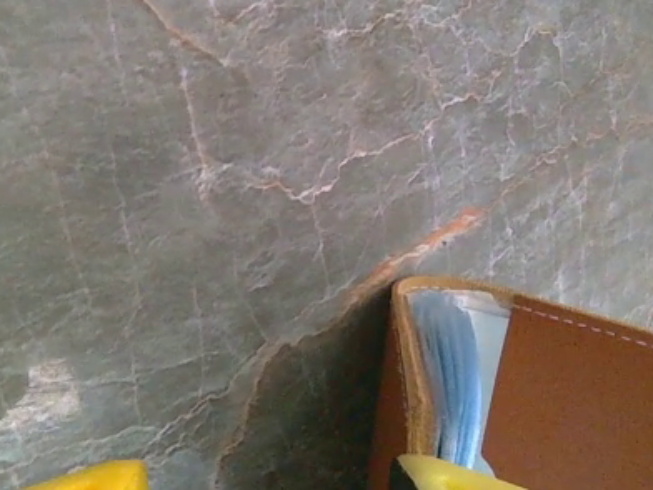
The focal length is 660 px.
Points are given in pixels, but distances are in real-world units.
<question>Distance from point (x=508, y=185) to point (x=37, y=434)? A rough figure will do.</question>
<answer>around 137 mm</answer>
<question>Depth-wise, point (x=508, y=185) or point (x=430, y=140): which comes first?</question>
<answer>point (x=430, y=140)</answer>
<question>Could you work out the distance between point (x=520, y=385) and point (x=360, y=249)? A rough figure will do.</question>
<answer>around 51 mm</answer>
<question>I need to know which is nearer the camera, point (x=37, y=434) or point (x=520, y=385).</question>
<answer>point (x=37, y=434)</answer>
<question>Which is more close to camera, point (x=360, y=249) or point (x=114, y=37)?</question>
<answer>point (x=114, y=37)</answer>
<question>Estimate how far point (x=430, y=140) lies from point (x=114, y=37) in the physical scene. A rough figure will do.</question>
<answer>around 83 mm</answer>
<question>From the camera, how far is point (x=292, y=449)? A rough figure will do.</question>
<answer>around 150 mm</answer>
